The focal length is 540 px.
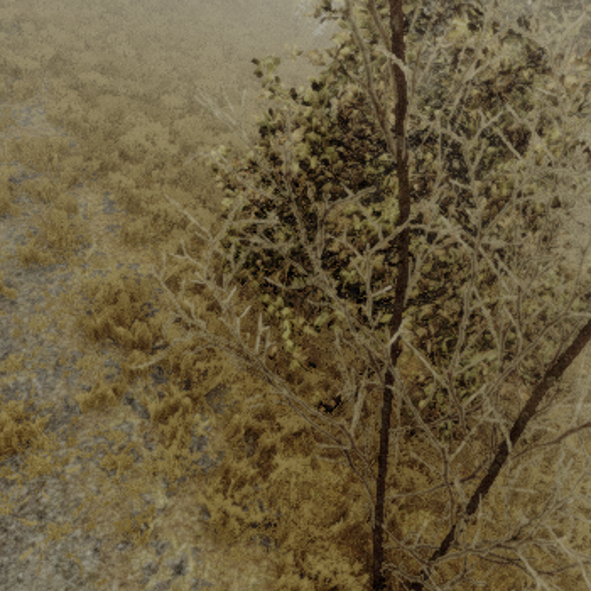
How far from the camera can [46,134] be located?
10198 millimetres

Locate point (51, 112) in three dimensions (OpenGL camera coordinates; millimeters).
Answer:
(-4821, 3760, -11271)

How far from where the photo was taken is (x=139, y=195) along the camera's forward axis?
9.60m

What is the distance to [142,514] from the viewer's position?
18.3ft

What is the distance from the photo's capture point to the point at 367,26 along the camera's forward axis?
14.2ft

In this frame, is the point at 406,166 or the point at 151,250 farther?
the point at 151,250

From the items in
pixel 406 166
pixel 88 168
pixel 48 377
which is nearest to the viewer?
pixel 406 166

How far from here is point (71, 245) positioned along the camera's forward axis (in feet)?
28.4

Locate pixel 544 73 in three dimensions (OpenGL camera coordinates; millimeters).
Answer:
(2419, 2159, -4747)

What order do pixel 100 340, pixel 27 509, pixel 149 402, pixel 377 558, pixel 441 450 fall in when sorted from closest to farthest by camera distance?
pixel 441 450
pixel 377 558
pixel 27 509
pixel 149 402
pixel 100 340

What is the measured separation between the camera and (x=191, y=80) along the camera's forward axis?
14.1m

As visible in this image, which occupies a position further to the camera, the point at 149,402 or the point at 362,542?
the point at 149,402

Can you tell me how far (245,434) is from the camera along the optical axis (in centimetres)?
680

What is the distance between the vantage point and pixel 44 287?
795 cm

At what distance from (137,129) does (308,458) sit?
25.6ft

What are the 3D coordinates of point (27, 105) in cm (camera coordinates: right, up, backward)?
(-544, 401, -1163)

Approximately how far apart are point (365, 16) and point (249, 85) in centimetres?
1106

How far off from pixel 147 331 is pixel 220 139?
580 cm

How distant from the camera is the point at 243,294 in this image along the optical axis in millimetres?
8682

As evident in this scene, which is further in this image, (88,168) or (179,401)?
(88,168)

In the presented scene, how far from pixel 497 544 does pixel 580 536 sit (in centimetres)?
346

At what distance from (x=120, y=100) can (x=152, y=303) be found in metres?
5.94

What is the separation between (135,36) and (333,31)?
742 centimetres
